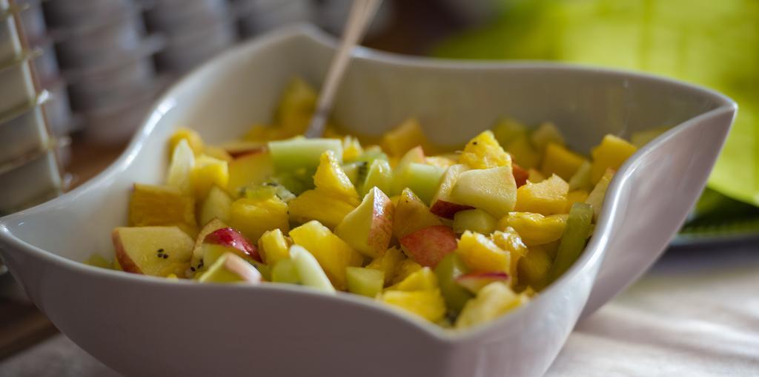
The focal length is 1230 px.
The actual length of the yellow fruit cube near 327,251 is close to 29 mm.
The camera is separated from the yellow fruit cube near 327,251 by 475 mm.
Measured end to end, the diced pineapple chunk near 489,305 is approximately 25 mm.
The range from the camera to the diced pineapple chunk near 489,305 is 424 mm.
